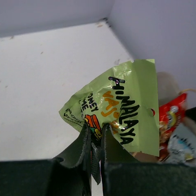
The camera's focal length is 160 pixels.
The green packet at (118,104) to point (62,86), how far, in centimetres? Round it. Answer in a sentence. They're about 48 cm apart.
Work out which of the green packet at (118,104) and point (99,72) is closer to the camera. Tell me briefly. The green packet at (118,104), I think.
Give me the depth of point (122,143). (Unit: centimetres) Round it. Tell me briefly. Close to 14 cm.
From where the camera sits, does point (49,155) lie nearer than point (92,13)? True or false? True.
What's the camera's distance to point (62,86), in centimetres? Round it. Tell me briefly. Roughly 59 cm from the viewpoint.
